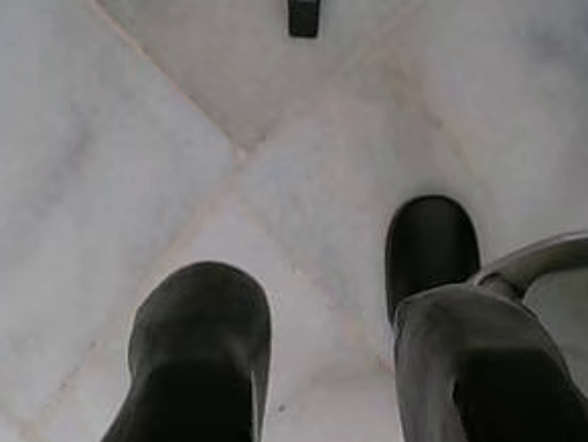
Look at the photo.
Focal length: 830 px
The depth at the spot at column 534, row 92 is 0.619m.
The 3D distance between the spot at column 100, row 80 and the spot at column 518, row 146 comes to 0.319m.
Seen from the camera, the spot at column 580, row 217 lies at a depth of 0.620m.
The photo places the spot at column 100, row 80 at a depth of 0.633m.
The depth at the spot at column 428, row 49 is 0.621m.
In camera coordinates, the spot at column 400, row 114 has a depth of 0.623m.
